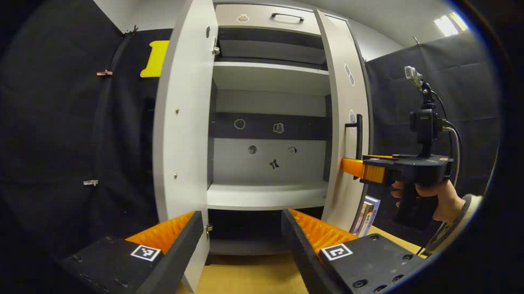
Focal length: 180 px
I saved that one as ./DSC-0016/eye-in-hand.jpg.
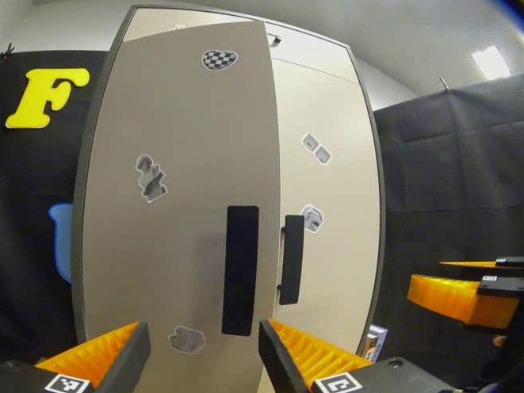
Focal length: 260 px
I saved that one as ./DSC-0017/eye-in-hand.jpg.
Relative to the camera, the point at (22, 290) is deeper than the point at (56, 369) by 44.2 cm.
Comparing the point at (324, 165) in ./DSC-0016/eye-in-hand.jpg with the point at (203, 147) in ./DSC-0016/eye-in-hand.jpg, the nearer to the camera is the point at (203, 147) in ./DSC-0016/eye-in-hand.jpg.
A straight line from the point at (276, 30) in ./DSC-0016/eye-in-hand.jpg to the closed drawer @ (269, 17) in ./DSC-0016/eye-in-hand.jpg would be 7.2 cm long.
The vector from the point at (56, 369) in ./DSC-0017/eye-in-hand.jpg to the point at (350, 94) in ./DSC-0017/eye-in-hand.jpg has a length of 61.8 cm.
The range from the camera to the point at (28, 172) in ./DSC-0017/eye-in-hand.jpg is 56.3 cm.
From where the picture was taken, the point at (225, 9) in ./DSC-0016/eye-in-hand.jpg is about 40.9 cm away.
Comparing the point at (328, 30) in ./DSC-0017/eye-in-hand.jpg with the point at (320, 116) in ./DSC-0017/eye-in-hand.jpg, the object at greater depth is the point at (328, 30) in ./DSC-0017/eye-in-hand.jpg.
